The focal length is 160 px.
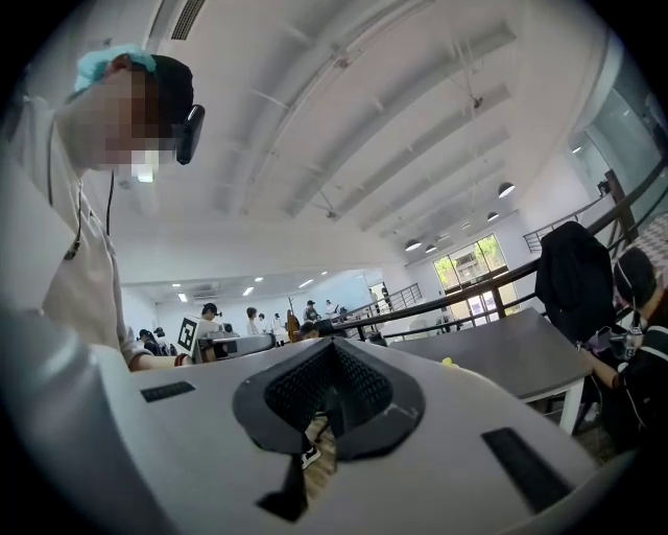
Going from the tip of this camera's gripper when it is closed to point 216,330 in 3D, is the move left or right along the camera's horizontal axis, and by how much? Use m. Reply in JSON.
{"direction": "left", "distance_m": 0.203}

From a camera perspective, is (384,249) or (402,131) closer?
(402,131)

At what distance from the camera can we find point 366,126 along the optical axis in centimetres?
183.0

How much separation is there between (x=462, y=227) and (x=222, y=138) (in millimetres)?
6635

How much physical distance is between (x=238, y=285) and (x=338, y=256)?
11.935 ft

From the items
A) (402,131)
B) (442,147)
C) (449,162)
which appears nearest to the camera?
(402,131)

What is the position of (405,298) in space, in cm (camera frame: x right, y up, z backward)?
(241.3, -108.5, -521.0)

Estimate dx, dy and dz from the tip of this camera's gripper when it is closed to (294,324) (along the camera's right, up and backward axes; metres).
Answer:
(-0.705, -0.942, -2.516)

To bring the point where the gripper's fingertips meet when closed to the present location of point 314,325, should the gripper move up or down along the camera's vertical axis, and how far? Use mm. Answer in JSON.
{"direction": "down", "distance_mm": 467}

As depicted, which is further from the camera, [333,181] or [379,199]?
[379,199]

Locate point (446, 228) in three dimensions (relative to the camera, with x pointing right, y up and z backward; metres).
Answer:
(3.967, 1.395, -4.979)

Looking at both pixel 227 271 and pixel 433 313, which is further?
pixel 433 313

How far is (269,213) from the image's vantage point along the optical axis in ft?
9.964

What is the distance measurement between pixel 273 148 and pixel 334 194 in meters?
1.760

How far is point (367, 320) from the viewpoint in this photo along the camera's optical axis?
1.509m

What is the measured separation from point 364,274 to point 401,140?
4003mm

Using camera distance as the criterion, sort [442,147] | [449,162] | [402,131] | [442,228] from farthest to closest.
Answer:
[442,228] > [449,162] > [442,147] > [402,131]

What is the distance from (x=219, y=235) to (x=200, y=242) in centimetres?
34.3

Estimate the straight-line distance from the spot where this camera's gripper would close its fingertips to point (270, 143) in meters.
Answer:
2.320

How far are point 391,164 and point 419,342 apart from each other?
3.116 metres

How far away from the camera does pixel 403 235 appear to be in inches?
214.04

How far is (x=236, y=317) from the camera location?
4.634m

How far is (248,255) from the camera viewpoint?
2620 millimetres

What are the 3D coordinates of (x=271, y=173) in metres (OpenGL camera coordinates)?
(-1.010, 1.469, -2.204)

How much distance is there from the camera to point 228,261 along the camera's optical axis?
2363mm

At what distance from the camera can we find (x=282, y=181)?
7.939 ft

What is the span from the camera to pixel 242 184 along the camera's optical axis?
2090 millimetres
